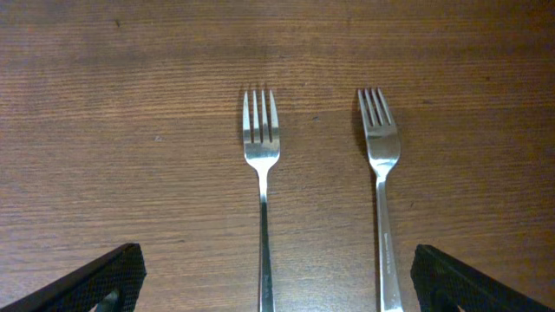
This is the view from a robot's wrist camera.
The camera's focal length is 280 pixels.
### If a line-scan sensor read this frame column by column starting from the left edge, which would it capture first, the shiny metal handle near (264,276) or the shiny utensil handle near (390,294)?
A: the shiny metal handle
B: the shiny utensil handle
A

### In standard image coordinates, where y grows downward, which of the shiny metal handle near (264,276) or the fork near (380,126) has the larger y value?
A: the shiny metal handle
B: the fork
A

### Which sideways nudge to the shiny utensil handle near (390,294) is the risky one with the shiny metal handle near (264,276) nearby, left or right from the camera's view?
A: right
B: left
B

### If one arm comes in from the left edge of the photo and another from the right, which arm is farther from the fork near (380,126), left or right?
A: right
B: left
B

